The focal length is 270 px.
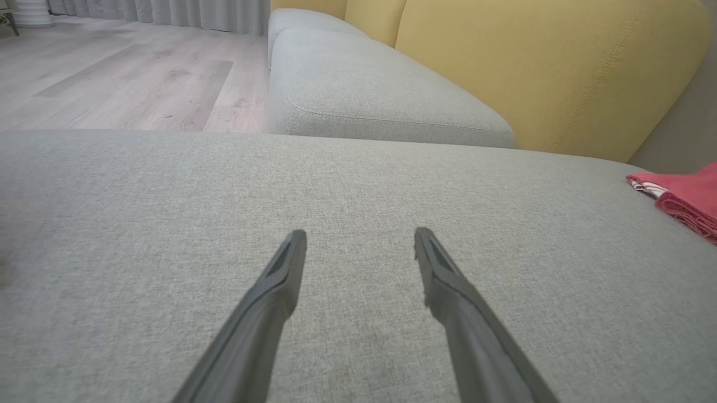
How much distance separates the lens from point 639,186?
35.3cm

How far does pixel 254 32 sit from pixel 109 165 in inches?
140.51

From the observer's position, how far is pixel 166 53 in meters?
1.86

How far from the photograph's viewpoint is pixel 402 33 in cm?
134.8

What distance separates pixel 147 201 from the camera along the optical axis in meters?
0.18

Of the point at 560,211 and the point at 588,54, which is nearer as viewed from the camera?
the point at 560,211

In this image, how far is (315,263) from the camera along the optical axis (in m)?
0.16

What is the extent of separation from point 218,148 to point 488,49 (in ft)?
2.81

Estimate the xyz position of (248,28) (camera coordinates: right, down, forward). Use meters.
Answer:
(-1.216, -2.052, 2.970)

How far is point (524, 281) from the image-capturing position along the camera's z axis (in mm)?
176

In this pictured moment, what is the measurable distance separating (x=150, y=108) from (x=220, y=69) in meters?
0.77

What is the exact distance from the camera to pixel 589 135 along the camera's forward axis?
0.61 meters

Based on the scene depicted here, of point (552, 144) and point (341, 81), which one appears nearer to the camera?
point (341, 81)

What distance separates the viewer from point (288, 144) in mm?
297

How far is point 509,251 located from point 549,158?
29.8 centimetres

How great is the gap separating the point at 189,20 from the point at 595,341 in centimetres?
388.6

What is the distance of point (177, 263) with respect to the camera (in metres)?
0.15

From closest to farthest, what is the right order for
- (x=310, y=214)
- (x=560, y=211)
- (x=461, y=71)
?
(x=310, y=214)
(x=560, y=211)
(x=461, y=71)

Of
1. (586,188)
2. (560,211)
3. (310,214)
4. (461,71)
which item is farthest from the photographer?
(461,71)

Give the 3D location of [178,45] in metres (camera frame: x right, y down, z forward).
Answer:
(-1.428, -1.334, 2.102)

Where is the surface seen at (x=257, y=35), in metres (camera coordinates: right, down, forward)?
(-1.120, -1.972, 2.971)

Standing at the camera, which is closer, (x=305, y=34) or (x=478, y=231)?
(x=478, y=231)

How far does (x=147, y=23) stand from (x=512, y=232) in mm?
3850
